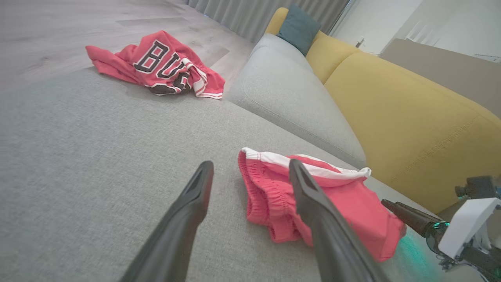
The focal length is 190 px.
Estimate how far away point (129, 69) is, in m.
0.289
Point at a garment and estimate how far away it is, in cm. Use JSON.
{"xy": [161, 65], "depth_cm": 29.9}
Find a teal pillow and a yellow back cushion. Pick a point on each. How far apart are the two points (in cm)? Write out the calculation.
Teal pillow: at (300, 28), depth ~ 234.0 cm
Yellow back cushion: at (428, 133), depth ~ 58.3 cm
Difference across the image ~ 144.7 cm
Depth difference = 234.0 - 58.3 = 175.7 cm
Total distance = sqrt(difference across the image**2 + depth difference**2) = sqrt(144.7**2 + 175.7**2) = 227.6 cm
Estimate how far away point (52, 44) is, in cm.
83.4
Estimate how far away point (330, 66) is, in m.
1.559
